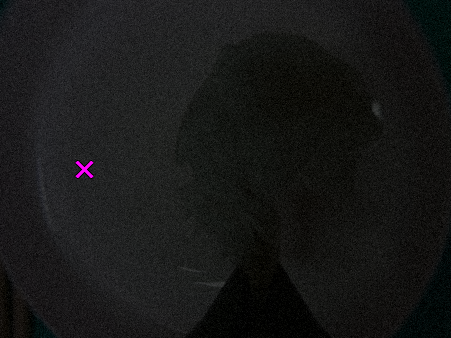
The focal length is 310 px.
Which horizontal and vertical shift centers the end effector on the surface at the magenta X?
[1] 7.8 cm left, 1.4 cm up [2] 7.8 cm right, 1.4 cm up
1
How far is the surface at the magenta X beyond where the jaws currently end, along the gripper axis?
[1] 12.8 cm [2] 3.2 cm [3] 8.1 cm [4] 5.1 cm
4
